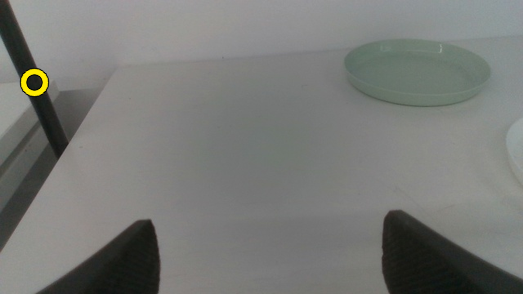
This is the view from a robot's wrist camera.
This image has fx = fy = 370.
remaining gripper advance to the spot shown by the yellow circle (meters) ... 0.271
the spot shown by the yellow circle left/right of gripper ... left
